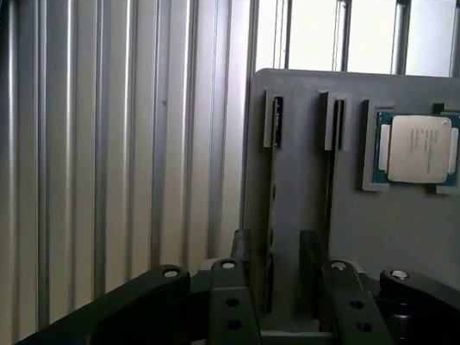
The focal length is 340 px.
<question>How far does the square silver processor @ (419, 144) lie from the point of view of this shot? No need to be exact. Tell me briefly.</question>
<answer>Around 21 centimeters.</answer>
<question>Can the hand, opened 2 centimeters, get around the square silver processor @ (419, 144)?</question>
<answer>no</answer>
